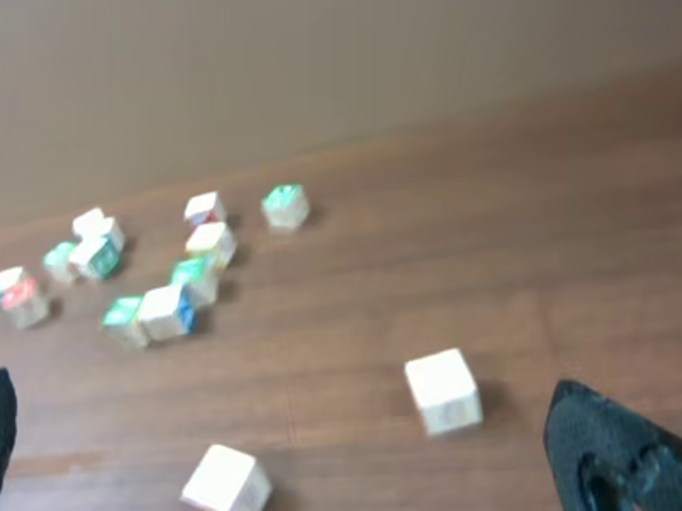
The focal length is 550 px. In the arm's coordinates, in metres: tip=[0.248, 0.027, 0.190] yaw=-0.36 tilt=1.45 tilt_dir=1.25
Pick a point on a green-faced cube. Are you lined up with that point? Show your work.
Green-faced cube: pixel (284, 206)
Going straight down, the gripper lands: below the image
Error right in the image ≈ -0.057 m
Error up in the image ≈ 0.367 m
Image right, in the arm's axes = (cos(yaw), sin(yaw)) = (cos(-0.36), sin(-0.36)) = (0.936, -0.352)
Image up, in the arm's axes = (-sin(yaw), cos(yaw)) = (0.352, 0.936)
Move = error right × image right + error up × image up = -0.057 × (0.936, -0.352) + 0.367 × (0.352, 0.936) = (0.076, 0.364) m
Target = tip + move = (0.248, 0.027) + (0.076, 0.364) = (0.324, 0.391) m
Length of the move = √(0.076² + 0.364²) = 0.372 m
Lined up (within 0.02 m)? 0.372 ≥ 0.02, so no
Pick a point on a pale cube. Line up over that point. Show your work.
Pale cube: pixel (440, 376)
Going straight down, the gripper lands: below the image
Error right in the image ≈ 0.034 m
Error up in the image ≈ 0.140 m
Image right, in the arm's axes = (cos(yaw), sin(yaw)) = (cos(-0.36), sin(-0.36)) = (0.936, -0.352)
Image up, in the arm's axes = (-sin(yaw), cos(yaw)) = (0.352, 0.936)
Move = error right × image right + error up × image up = 0.034 × (0.936, -0.352) + 0.140 × (0.352, 0.936) = (0.081, 0.119) m
Target = tip + move = (0.248, 0.027) + (0.081, 0.119) = (0.329, 0.146) m
Length of the move = √(0.081² + 0.119²) = 0.144 m
Lined up before the move (within 0.02 m)? 0.144 ≥ 0.02, so no
